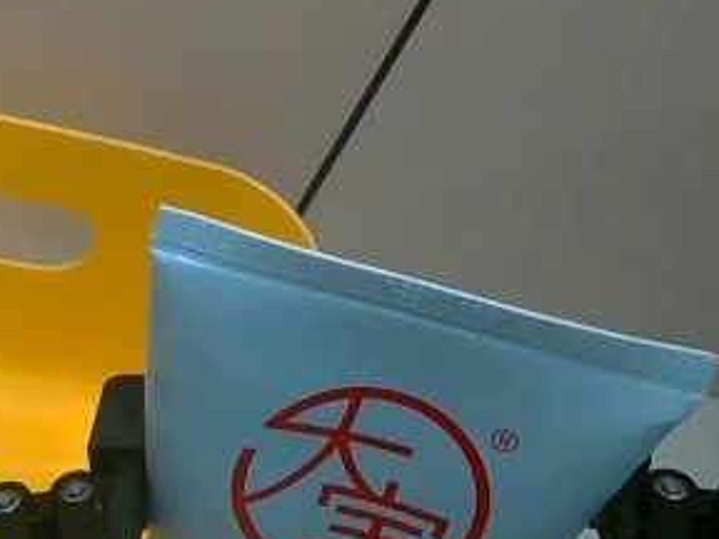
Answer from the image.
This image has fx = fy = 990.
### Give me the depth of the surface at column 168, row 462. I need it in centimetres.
14.8cm.

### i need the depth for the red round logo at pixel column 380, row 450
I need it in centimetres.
14.3cm.

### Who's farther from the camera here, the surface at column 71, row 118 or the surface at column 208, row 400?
The surface at column 71, row 118.

